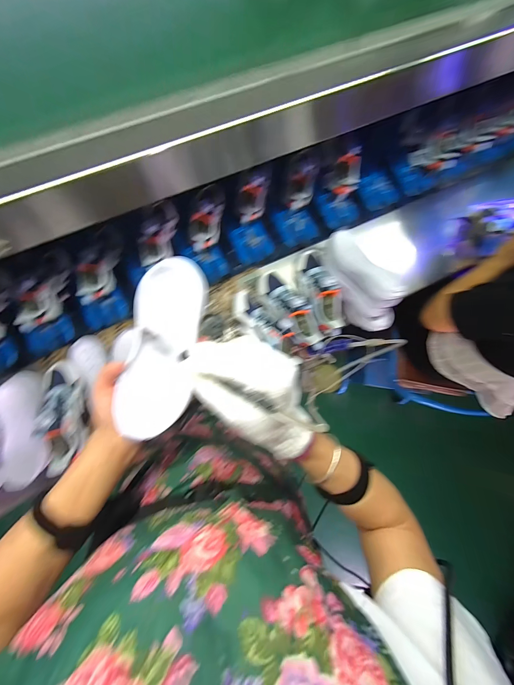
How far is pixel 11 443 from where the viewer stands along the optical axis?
0.554 m

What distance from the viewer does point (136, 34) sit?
1.234 feet

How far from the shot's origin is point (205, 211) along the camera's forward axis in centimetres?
62.1

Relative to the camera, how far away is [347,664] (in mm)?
158

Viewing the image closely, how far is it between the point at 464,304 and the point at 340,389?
65.1cm

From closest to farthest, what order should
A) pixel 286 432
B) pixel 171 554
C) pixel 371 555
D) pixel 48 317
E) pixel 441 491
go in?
pixel 171 554 → pixel 286 432 → pixel 371 555 → pixel 48 317 → pixel 441 491

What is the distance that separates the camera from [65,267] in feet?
2.059

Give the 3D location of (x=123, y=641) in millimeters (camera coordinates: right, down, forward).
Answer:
(-82, 184, 159)

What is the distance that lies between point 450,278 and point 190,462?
848 mm

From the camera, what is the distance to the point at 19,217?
0.503 meters

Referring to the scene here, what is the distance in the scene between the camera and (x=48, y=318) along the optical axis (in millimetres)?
601

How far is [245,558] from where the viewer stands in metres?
0.204

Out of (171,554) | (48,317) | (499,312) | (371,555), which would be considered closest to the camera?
(171,554)

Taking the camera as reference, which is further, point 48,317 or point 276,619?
point 48,317

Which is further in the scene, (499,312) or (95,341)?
(499,312)

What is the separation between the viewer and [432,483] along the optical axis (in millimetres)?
1886

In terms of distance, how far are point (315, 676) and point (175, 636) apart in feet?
0.283

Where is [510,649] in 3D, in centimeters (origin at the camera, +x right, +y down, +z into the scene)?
(132.3, 160.0, 135.0)

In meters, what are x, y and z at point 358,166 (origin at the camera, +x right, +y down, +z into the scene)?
(0.271, -0.471, 0.691)

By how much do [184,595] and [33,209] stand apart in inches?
26.73

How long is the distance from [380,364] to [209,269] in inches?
31.33

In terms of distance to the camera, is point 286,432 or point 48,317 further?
point 48,317

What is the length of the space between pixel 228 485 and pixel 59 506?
0.645 feet
